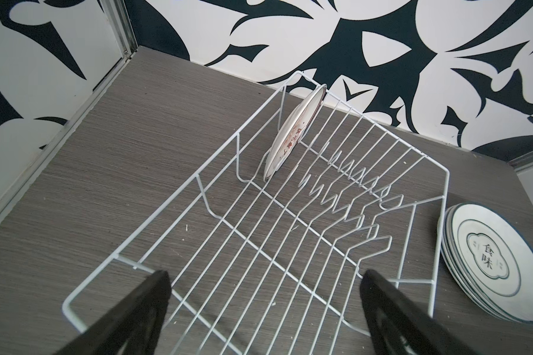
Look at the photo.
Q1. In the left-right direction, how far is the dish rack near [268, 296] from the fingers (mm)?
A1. 11 mm right, roughly.

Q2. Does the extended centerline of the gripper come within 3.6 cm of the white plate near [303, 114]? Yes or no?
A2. No

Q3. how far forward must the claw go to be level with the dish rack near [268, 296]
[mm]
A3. Around 128 mm forward.

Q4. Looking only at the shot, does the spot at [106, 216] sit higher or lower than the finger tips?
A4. In the shot, the spot at [106, 216] appears higher than the finger tips.

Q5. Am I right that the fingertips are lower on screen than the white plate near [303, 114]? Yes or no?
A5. Yes.

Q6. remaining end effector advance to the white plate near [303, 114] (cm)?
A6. Estimated 21.4 cm.

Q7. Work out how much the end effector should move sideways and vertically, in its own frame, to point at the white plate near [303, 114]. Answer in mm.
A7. It's 59 mm right and 30 mm up.

